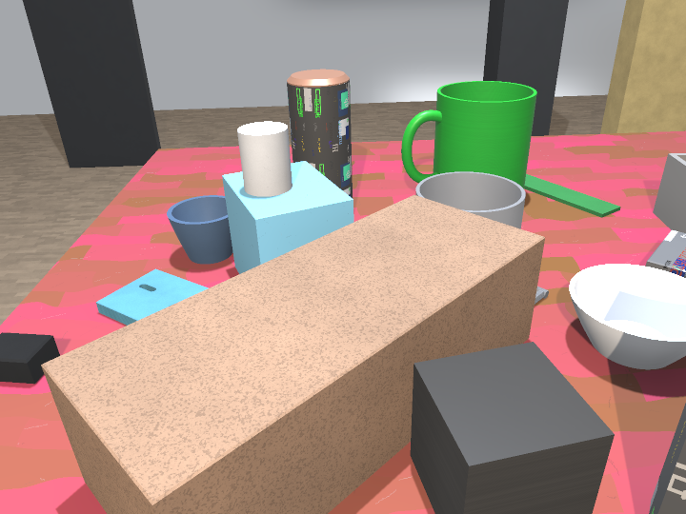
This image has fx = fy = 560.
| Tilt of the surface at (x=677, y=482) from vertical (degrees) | 0 |
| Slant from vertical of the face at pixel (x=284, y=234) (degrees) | 0 |
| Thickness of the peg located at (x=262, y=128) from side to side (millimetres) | 34 |
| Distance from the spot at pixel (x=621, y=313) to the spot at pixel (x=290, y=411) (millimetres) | 263 |
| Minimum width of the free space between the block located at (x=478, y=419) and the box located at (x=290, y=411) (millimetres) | 5 |
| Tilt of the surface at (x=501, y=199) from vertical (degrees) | 0 |
